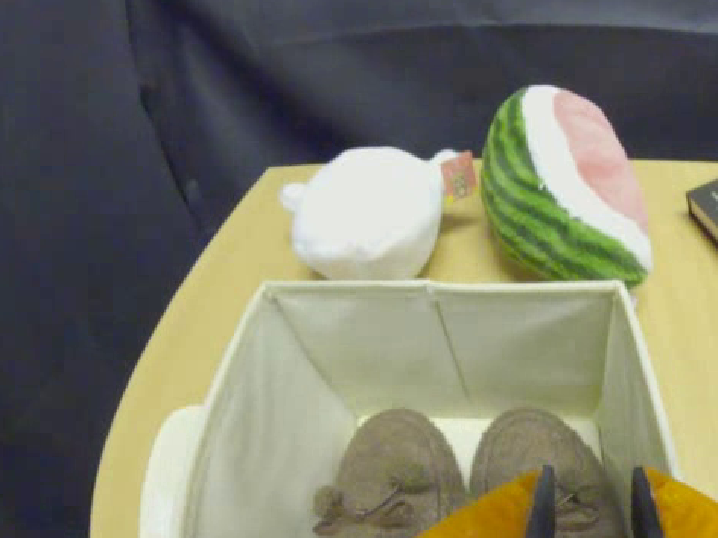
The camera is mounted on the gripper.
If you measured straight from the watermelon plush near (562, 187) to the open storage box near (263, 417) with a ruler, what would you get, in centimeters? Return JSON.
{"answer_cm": 28.9}
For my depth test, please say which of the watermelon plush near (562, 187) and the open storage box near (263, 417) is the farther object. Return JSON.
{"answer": "watermelon plush"}
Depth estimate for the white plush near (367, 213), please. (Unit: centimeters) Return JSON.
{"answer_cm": 42.0}
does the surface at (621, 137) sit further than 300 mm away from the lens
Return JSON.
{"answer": true}
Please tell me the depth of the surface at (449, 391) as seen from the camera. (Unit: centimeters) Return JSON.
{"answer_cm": 30.1}
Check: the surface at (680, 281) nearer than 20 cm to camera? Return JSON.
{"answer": false}
